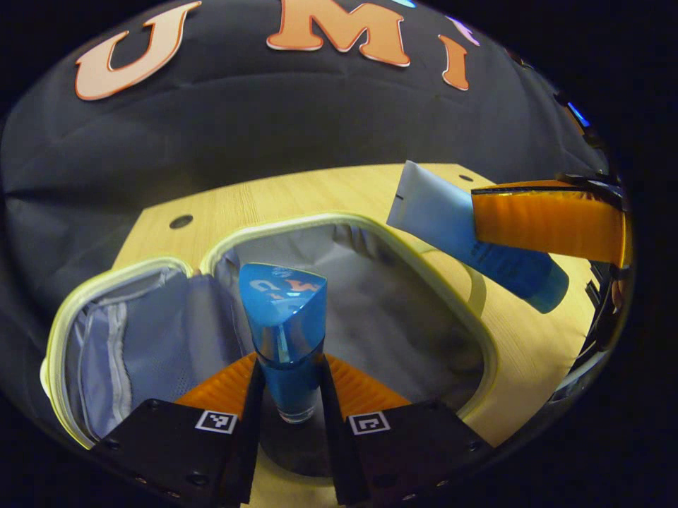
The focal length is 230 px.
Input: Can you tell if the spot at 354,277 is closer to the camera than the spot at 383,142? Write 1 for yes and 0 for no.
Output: 1
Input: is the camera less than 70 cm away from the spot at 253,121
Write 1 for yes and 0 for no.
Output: 1
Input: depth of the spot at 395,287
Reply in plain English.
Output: The z-distance from the camera to the spot at 395,287 is 26.5 cm.
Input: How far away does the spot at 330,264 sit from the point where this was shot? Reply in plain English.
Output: The distance between the lens and the spot at 330,264 is 31.9 cm.
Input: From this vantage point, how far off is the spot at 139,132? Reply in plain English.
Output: Measured from the camera, the spot at 139,132 is 27.8 cm away.
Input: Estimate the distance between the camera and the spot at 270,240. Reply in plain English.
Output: The camera's distance to the spot at 270,240 comes out to 28.6 cm.
